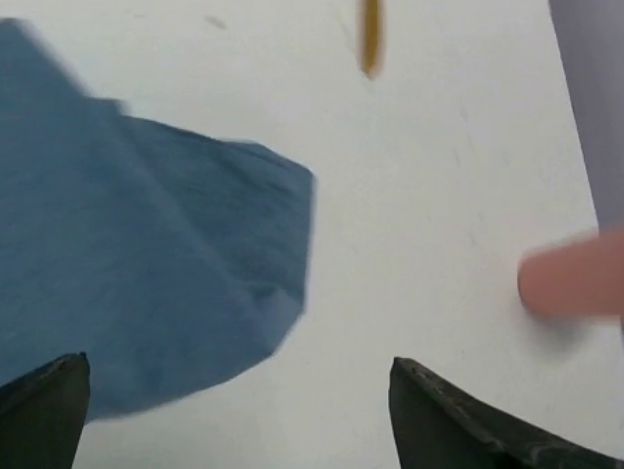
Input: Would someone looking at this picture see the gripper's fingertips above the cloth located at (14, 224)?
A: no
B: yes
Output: A
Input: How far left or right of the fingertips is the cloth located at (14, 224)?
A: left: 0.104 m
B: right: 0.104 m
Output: A
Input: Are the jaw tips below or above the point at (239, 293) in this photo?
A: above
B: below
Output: B
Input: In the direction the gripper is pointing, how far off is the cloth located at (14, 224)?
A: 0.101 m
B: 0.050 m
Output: A
